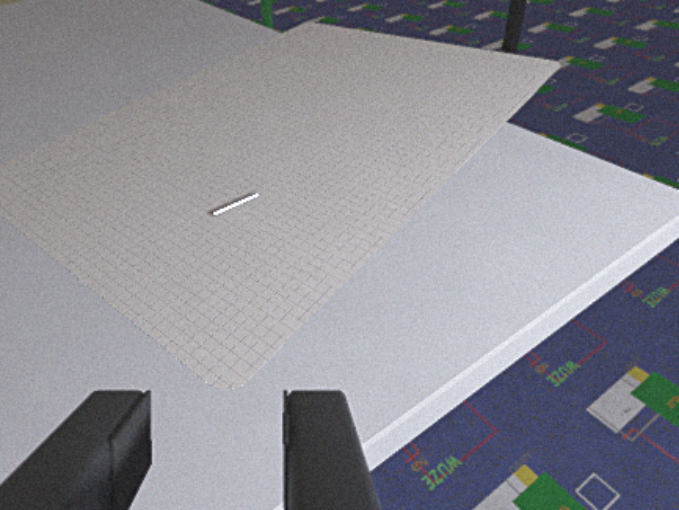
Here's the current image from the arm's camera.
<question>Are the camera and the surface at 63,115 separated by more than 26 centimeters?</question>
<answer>yes</answer>
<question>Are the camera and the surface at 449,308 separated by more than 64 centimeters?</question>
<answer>no</answer>
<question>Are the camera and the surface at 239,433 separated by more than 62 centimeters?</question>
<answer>no</answer>
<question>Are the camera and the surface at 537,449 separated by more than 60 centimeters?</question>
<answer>yes</answer>
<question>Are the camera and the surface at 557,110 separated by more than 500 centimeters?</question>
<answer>no</answer>
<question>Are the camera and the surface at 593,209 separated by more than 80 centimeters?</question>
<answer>no</answer>
